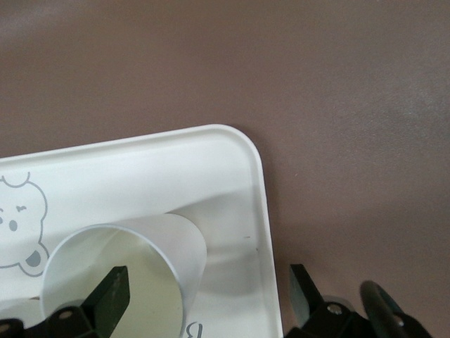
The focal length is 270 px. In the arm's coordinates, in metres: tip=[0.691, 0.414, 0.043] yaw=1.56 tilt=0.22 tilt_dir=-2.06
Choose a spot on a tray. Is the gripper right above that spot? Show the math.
Tray: at (199, 174)
Spot straight below the gripper: (208, 269)
Offset right in the image ≈ -0.016 m
Offset up in the image ≈ 0.056 m
Image right, in the arm's axes = (cos(yaw), sin(yaw)) = (cos(1.56), sin(1.56)) = (0.011, 1.000)
Image up, in the arm's axes = (-sin(yaw), cos(yaw)) = (-1.000, 0.011)
Move = offset right · image right + offset up · image up = -0.016 · (0.011, 1.000) + 0.056 · (-1.000, 0.011) = (-0.056, -0.015) m
Target = tip + move = (0.691, 0.414) + (-0.056, -0.015) = (0.635, 0.399) m
Length of the move = √((-0.056)² + (-0.015)²) = 0.058 m
Lined up (within 0.02 m)? 0.058 ≥ 0.02, so no
